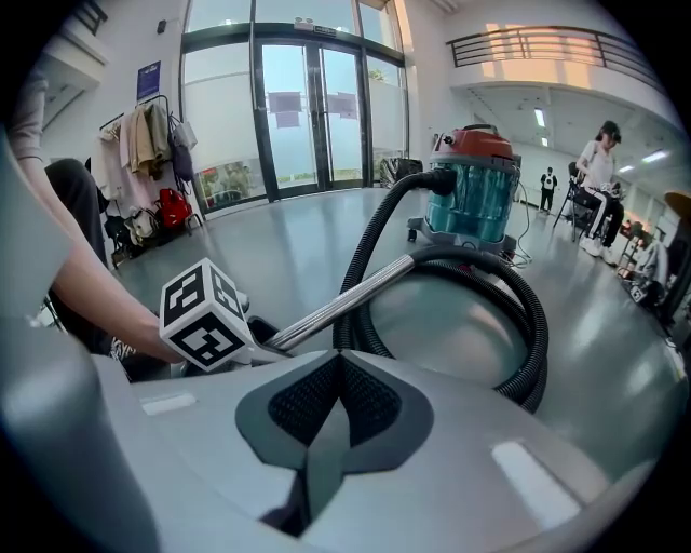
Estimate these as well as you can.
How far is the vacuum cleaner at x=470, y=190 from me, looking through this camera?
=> Around 37.5 cm.
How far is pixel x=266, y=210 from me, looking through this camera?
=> Around 162.9 cm.
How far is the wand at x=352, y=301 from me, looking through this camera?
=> Around 27.9 cm.
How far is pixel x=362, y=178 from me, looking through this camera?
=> Around 258.6 cm.
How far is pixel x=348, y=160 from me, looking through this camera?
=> Around 232.3 cm.
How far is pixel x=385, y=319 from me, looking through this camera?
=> Around 34.7 cm.
